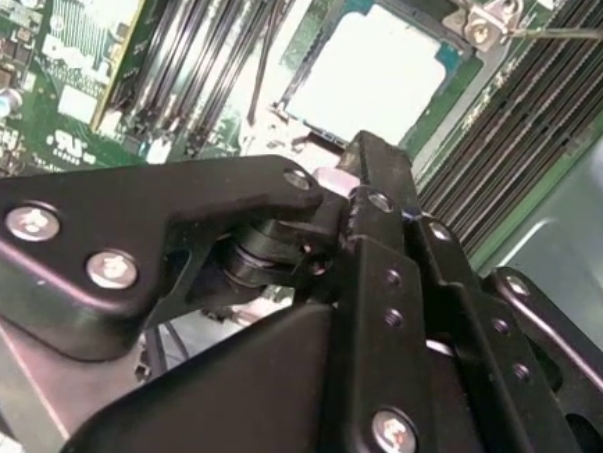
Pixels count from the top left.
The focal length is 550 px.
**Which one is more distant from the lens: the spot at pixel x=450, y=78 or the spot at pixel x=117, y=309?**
The spot at pixel x=450, y=78

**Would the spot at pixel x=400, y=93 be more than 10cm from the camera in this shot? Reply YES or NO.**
YES

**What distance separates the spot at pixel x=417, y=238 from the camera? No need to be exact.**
Approximately 13cm

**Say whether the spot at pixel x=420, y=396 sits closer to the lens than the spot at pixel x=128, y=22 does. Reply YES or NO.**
YES

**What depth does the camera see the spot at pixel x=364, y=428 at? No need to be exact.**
Approximately 6cm

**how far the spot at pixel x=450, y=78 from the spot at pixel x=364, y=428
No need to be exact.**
Approximately 16cm

